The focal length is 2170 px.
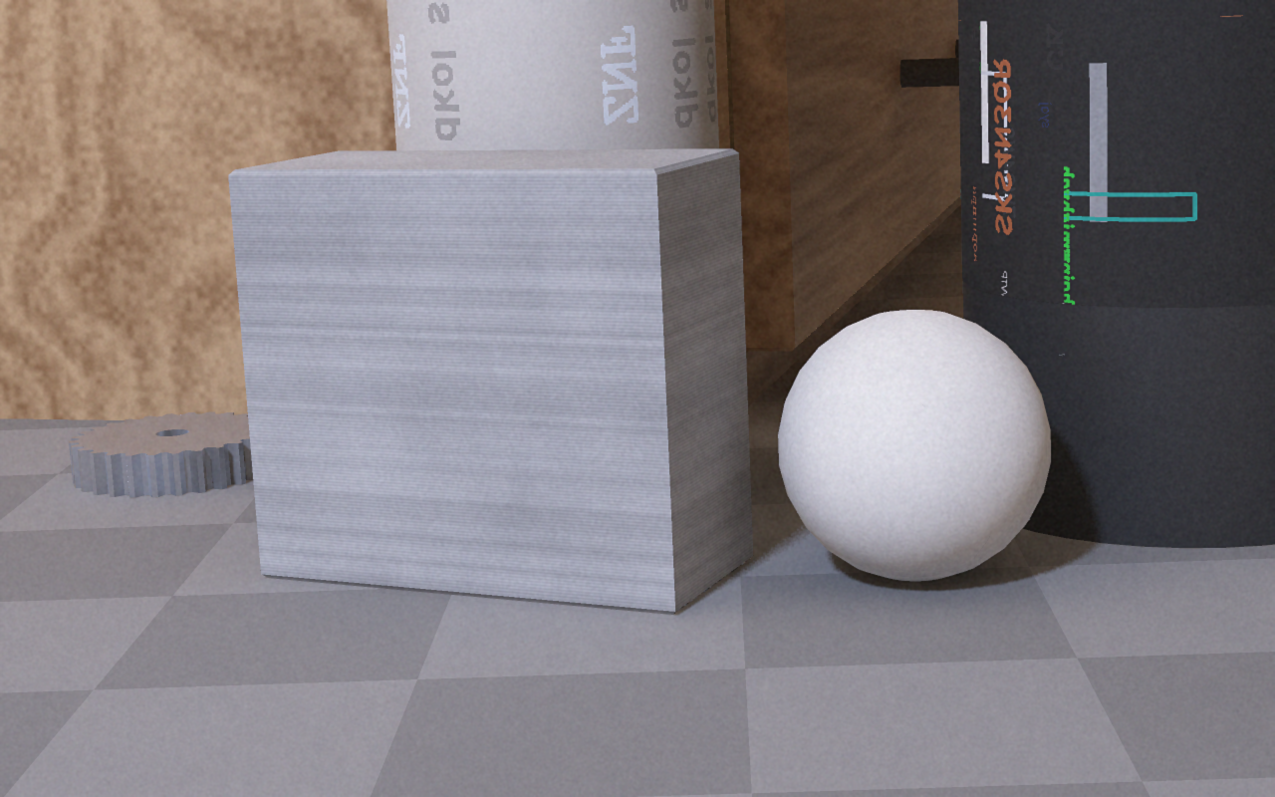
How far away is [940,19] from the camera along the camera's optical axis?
693mm

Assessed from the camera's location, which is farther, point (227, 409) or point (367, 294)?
point (227, 409)

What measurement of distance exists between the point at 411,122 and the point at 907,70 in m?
0.26

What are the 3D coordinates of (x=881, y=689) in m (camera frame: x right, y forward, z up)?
(0.033, 0.295, -0.040)

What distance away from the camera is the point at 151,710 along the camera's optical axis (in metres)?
0.30

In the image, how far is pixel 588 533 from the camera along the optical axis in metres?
0.34

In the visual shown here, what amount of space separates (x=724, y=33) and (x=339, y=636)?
0.593ft

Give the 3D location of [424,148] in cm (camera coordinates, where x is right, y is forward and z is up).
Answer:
(-3.8, 38.7, 4.5)

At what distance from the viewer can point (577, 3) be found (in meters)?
0.37

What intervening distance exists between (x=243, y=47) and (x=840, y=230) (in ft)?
0.49

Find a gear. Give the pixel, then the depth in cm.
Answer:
(163,455), 42.4 cm

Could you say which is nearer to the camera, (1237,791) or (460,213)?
(1237,791)

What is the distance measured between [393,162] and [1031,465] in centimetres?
11.2

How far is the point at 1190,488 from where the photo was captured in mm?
354

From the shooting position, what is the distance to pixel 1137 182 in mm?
346

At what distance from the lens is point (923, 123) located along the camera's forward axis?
0.66 meters

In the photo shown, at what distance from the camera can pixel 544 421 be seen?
1.097 ft

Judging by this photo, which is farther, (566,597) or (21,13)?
(21,13)
